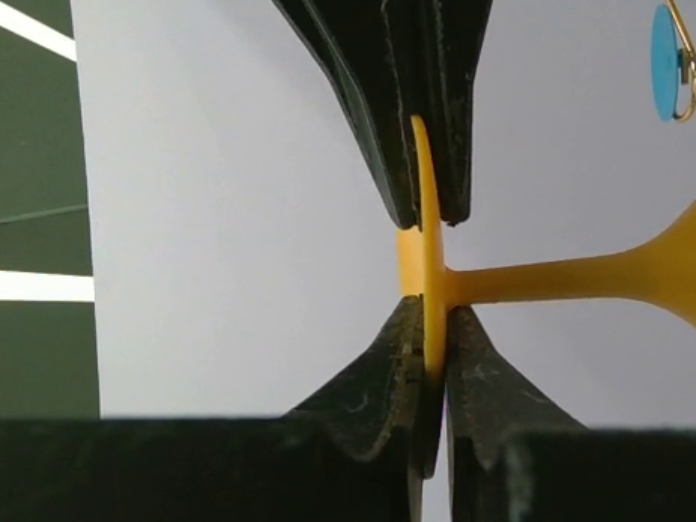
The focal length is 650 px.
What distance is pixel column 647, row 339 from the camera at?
Roughly 62.3 centimeters from the viewpoint.

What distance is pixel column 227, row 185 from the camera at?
Roughly 77.5 centimeters from the viewpoint.

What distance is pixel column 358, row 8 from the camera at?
Roughly 11.1 centimeters from the viewpoint.

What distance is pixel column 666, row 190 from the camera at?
Roughly 62.3 centimeters from the viewpoint.

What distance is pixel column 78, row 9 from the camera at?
Roughly 85.4 centimeters from the viewpoint.

